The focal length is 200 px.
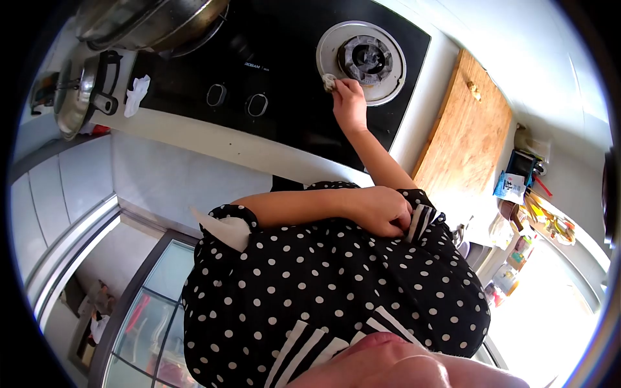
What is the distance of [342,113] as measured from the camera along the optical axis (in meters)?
0.357

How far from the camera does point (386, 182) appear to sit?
36.0cm

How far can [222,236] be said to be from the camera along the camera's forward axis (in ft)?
0.764

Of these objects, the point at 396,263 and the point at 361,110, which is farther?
the point at 361,110

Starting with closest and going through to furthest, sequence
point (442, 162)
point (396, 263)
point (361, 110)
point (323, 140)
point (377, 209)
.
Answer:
1. point (396, 263)
2. point (377, 209)
3. point (361, 110)
4. point (442, 162)
5. point (323, 140)

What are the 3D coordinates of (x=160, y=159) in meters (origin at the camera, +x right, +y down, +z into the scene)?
(-1.145, -0.285, 1.130)

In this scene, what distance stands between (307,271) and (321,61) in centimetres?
40.7

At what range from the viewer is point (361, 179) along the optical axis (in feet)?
1.600

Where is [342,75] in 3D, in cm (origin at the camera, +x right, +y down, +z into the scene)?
(6.2, -27.1, 37.7)

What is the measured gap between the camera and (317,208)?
260mm

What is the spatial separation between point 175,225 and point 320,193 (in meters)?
1.535

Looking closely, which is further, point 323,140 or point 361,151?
point 323,140

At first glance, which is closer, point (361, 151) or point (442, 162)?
point (361, 151)

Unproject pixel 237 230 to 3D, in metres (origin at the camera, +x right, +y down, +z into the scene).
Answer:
(-0.101, 0.043, 0.244)

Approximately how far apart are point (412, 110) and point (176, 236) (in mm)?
1688

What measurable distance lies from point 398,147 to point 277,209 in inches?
13.79

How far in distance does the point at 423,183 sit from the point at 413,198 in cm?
21.2

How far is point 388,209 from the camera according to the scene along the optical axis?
0.249m

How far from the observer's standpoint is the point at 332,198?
0.839ft

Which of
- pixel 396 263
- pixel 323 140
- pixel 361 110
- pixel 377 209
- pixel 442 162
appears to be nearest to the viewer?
pixel 396 263

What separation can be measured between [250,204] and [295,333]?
19.1 cm

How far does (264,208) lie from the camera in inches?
10.67

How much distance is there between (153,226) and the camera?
49.61 inches
